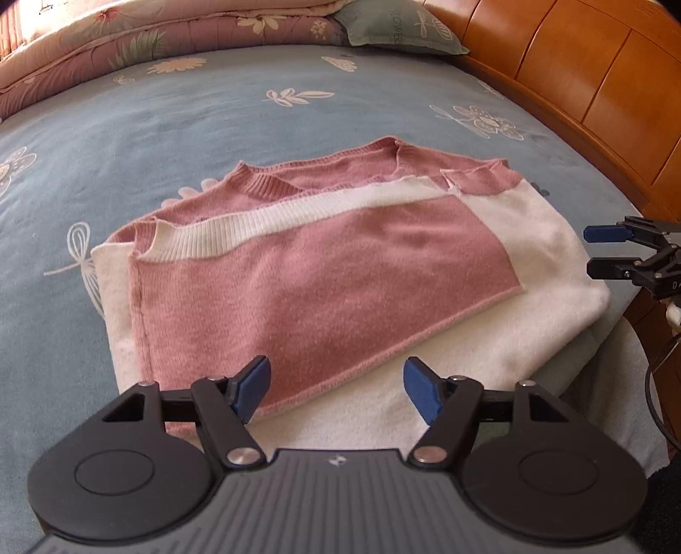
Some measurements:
Which one's nearer, pixel (373, 18) or pixel (284, 409)?
Options: pixel (373, 18) | pixel (284, 409)
Answer:
pixel (284, 409)
Determine whether the bed at (127, 127) is positioned farther from the camera than pixel (440, 261).
Options: Yes | No
Answer:
Yes
From this vantage point, how far off is the sweater at (323, 272)?
Options: 21.2 cm | 13.9 cm
Answer:
21.2 cm
Could you tell me how far apart the bed at (127, 127) and the sweater at (323, 272) really are?
Options: 74.0 cm | 39.1 cm
Answer:
39.1 cm
closer to camera: pixel (386, 159) or pixel (344, 297)?
Options: pixel (344, 297) | pixel (386, 159)
Answer:
pixel (344, 297)
How far does the camera sit from pixel (358, 225)?
Options: 6.8 cm | 45.3 cm | 24.1 cm | 12.8 cm
Answer:
24.1 cm
